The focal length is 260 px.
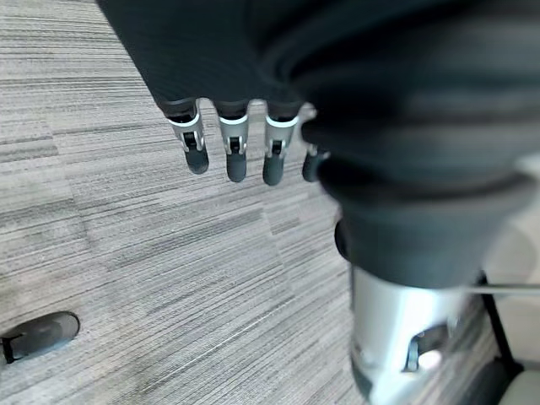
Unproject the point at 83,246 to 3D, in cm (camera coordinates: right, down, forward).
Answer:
(-35.4, 5.3, 48.7)

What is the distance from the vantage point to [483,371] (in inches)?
45.14

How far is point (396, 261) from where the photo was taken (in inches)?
2.61

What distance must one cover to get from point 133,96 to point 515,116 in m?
0.686

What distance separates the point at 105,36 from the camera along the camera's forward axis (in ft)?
1.873

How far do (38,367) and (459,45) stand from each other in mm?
629

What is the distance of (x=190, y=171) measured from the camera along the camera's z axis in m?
0.616

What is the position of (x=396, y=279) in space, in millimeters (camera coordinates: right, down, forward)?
(32, 16, 70)

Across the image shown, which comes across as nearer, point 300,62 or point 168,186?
point 300,62

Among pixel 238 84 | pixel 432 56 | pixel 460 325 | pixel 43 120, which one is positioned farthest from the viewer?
pixel 460 325

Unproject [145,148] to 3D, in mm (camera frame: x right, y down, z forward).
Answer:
(-282, -152, 574)

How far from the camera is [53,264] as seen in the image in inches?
18.12

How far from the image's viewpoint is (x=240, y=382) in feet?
1.955

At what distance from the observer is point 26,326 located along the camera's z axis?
1.395ft

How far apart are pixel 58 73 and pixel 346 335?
928 millimetres

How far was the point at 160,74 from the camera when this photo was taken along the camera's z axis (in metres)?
0.082

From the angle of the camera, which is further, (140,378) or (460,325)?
(460,325)

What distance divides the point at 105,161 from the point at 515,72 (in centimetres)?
62.4

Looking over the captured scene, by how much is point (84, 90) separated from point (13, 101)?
119 mm

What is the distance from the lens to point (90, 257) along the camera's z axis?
489 millimetres

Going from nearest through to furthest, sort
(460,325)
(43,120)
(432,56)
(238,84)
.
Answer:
1. (432,56)
2. (238,84)
3. (43,120)
4. (460,325)

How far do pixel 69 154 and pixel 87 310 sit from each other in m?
0.291

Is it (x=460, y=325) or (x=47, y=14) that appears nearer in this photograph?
(x=47, y=14)
